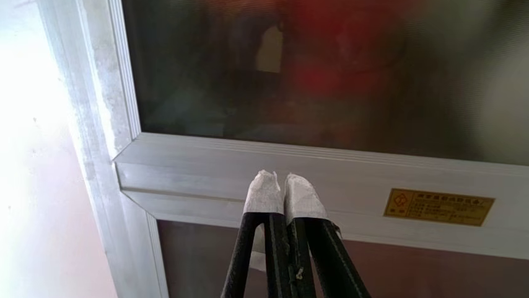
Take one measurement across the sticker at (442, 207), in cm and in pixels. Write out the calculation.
Physical size ≈ 8.5 cm
Edge pixels: (388, 201), (487, 212)
Size in the image = sqrt((487 - 388)^2 + (212 - 201)^2) = 100 px
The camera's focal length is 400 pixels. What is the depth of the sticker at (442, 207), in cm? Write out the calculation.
Depth = focal length * physical size / size in the image = 400 * 8.5 / 100 = 34.0 cm
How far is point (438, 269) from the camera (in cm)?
39.2
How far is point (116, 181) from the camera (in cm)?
39.3
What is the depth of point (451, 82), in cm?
29.8
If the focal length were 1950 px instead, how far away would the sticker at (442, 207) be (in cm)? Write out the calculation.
Depth = focal length * physical size / size in the image = 1950 * 8.5 / 100 = 165.8 cm
